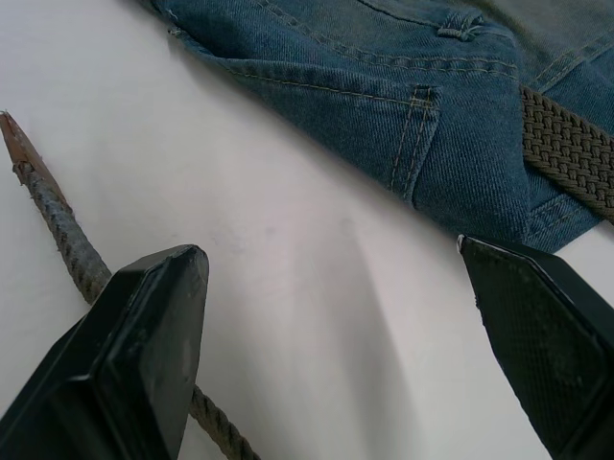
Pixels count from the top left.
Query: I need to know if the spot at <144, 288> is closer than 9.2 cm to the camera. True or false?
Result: true
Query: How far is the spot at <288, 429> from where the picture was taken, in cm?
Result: 12
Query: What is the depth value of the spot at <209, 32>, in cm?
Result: 19
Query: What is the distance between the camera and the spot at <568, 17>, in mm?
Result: 239
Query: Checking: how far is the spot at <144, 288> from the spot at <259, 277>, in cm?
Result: 8
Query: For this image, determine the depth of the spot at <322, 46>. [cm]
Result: 19
